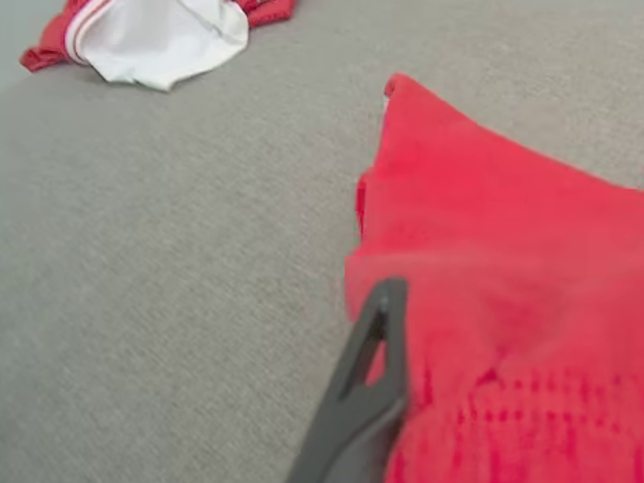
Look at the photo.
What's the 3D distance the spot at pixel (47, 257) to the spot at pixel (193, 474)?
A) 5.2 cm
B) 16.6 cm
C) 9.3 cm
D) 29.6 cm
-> B) 16.6 cm
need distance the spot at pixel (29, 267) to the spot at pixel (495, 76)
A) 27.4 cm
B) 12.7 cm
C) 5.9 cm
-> A) 27.4 cm
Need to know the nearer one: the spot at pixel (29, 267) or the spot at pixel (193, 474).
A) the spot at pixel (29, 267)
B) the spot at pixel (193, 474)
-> B) the spot at pixel (193, 474)
